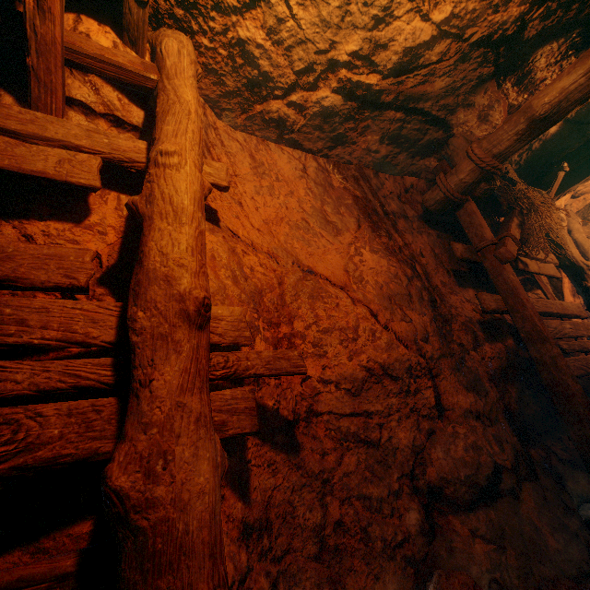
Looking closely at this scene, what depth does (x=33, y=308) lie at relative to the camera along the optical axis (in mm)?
1373

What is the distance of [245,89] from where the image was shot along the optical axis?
10.0 ft

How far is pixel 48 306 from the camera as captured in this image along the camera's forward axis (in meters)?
1.40

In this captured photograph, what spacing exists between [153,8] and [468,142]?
3.79 metres

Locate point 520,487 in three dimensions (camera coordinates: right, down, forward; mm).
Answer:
(2040, 1740, 2670)

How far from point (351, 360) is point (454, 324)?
1.74 m

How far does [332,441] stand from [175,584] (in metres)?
1.53

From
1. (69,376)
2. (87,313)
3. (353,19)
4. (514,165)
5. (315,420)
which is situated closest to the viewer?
(69,376)

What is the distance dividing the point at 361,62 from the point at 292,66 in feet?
2.25

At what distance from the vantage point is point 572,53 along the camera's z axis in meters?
3.31

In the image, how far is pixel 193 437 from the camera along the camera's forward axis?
3.89 feet

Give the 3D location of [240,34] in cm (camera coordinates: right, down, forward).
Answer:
(-49, -231, 262)

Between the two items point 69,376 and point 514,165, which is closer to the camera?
point 69,376

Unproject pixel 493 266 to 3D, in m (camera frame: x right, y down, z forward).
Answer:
(2.41, -0.34, 3.58)

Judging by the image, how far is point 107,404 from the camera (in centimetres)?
133

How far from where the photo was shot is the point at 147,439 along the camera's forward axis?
111 centimetres

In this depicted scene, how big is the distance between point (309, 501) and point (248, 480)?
0.58 meters

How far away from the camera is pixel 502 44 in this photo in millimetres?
2943

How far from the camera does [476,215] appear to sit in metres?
3.81

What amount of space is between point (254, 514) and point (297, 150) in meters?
3.78

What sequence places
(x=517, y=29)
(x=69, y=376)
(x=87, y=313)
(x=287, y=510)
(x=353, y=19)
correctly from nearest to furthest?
(x=69, y=376)
(x=87, y=313)
(x=287, y=510)
(x=353, y=19)
(x=517, y=29)

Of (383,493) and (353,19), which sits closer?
(383,493)

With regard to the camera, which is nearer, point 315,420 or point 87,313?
point 87,313
